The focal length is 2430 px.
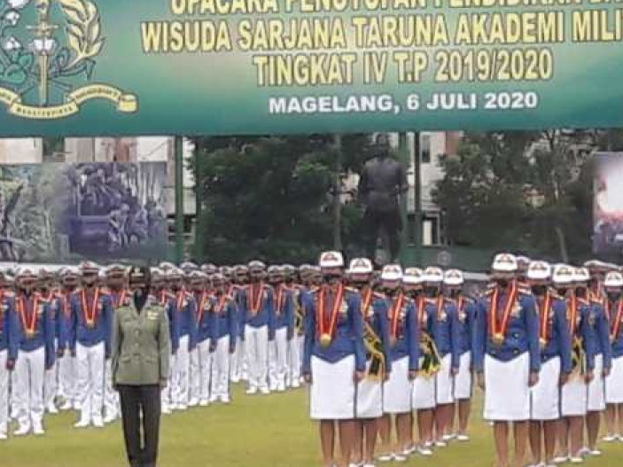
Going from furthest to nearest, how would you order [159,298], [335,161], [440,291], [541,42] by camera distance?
[335,161]
[541,42]
[159,298]
[440,291]

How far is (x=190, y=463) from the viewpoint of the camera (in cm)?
2345

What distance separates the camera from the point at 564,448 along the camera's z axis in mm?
23576

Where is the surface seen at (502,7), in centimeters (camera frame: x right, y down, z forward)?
(335, -398, 4286)

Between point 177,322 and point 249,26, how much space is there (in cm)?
1098

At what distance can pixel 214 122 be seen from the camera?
143ft

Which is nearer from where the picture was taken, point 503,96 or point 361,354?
point 361,354

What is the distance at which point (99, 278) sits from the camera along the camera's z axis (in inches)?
1195

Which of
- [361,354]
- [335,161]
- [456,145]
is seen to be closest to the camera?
[361,354]

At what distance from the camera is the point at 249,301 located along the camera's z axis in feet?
125

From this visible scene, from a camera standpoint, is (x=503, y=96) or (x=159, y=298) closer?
(x=159, y=298)

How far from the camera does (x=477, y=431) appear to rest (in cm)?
2783

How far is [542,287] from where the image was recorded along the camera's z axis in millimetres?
21211

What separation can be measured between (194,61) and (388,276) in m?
21.4

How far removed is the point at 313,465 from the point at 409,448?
1.96 meters

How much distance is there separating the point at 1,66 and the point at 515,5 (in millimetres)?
9336

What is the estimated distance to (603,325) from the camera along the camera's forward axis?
23929mm

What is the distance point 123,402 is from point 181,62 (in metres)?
22.2

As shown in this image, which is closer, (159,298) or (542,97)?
(159,298)

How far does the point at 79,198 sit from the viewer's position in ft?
147

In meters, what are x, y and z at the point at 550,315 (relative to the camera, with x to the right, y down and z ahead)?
(2.08, 0.71, 21.19)

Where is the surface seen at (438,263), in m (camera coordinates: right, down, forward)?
(2.28, 0.54, 43.81)

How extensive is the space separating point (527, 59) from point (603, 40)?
4.44 feet
